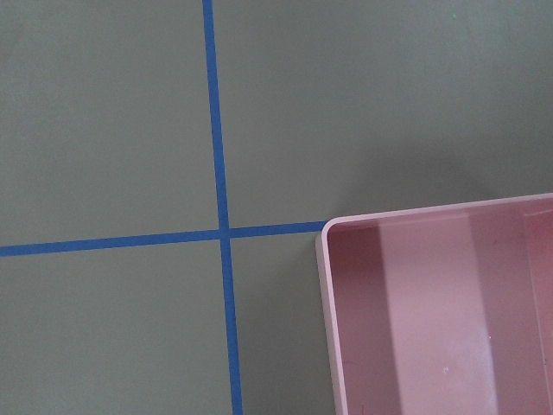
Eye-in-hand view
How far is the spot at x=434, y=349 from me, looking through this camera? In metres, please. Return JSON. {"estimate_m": 0.409}
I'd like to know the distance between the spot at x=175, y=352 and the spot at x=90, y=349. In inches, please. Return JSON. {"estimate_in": 3.3}
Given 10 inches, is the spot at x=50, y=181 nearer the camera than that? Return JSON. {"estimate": false}
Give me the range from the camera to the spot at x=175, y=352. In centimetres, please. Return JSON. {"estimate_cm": 39.9}
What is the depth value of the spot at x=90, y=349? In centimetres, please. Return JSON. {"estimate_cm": 39.5}
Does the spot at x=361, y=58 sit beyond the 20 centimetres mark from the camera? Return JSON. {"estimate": true}
